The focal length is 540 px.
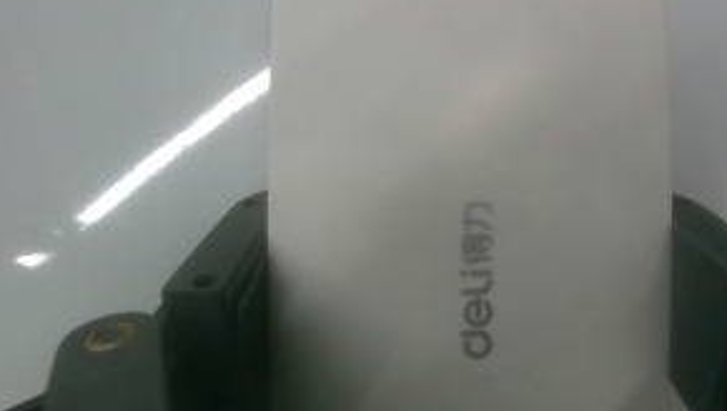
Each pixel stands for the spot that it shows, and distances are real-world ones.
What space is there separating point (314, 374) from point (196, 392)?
17mm

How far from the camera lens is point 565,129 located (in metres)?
0.079

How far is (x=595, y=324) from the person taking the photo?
78mm

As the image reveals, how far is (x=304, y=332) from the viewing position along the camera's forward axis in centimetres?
8.2

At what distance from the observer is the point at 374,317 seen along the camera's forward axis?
0.263 feet

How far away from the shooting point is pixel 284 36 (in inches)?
3.24

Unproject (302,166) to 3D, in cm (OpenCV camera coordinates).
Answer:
(-0.9, -0.6, 8.2)

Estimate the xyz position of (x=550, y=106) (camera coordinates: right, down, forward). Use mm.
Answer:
(28, -15, 79)

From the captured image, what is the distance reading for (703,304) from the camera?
7.1 centimetres

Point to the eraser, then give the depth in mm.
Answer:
(465,201), 79 mm

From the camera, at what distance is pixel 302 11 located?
82 mm

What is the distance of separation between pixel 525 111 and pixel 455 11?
0.018m

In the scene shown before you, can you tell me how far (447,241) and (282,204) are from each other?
0.083 ft

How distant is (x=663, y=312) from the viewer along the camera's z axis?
0.078 m

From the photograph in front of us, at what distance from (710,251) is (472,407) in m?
0.040
